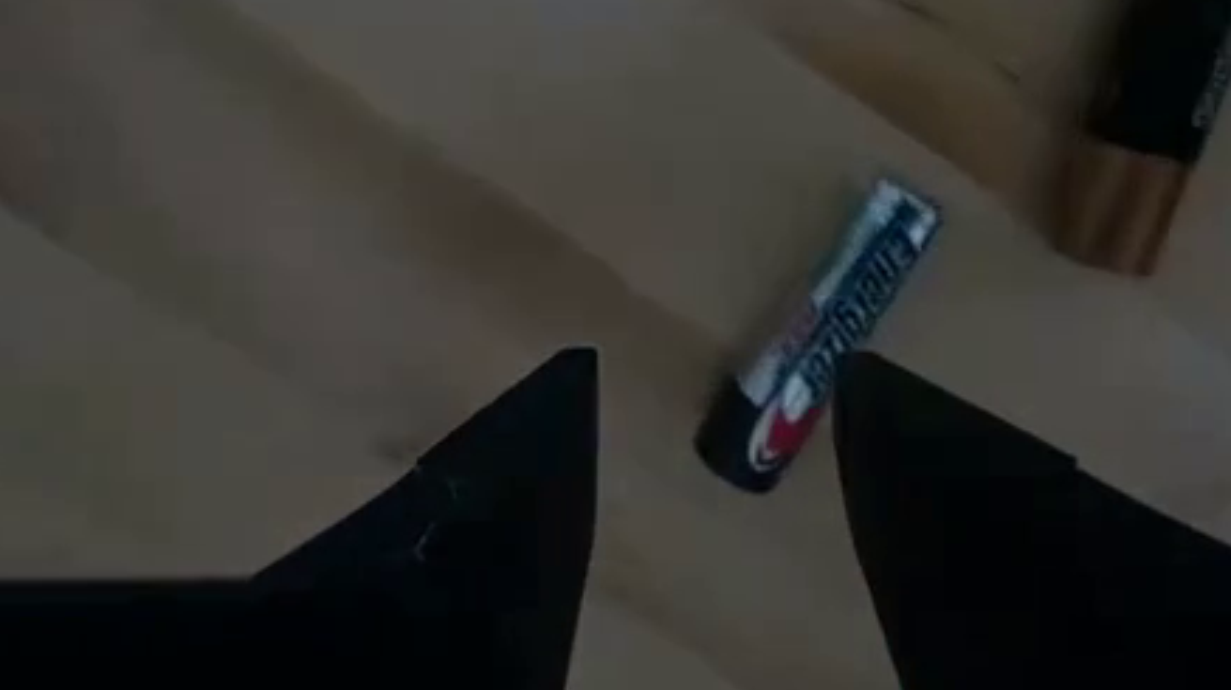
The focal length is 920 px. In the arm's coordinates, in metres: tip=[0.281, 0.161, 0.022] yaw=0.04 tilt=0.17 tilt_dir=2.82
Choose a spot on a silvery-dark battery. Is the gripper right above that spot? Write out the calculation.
Silvery-dark battery: pixel (770, 409)
Where the gripper would land: (740, 285)
Offset right in the image ≈ 0.005 m
Offset up in the image ≈ -0.015 m
Image right, in the arm's axes = (cos(yaw), sin(yaw)) = (cos(0.04), sin(0.04)) = (0.999, 0.040)
Image up, in the arm's axes = (-sin(yaw), cos(yaw)) = (-0.040, 0.999)
Move = offset right × image right + offset up × image up = 0.005 × (0.999, 0.040) + (-0.015) × (-0.040, 0.999) = (0.006, -0.015) m
New position = tip + move = (0.281, 0.161) + (0.006, -0.015) = (0.287, 0.146) m
Distance to move = √(0.006² + (-0.015)²) = 0.016 m
Lined up (within 0.02 m)? 0.016 < 0.02, so yes
